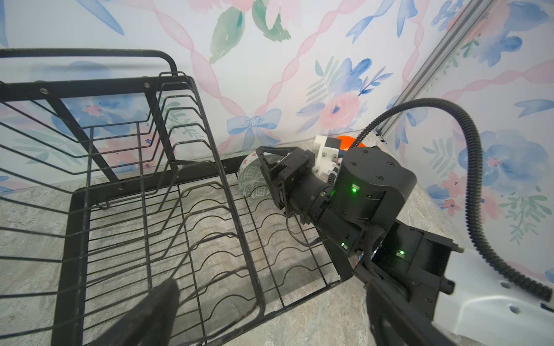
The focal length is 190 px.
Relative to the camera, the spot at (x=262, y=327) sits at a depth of thirty-three centimetres.
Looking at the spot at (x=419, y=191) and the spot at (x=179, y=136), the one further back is the spot at (x=419, y=191).
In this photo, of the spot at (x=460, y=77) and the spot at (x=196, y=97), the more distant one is the spot at (x=460, y=77).
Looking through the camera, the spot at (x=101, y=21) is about twenty-six centimetres away.
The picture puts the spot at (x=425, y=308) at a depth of eighteen centimetres.
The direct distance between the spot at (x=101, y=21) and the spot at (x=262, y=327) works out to forty-nine centimetres.
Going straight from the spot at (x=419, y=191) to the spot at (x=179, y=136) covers sixty-seven centimetres.
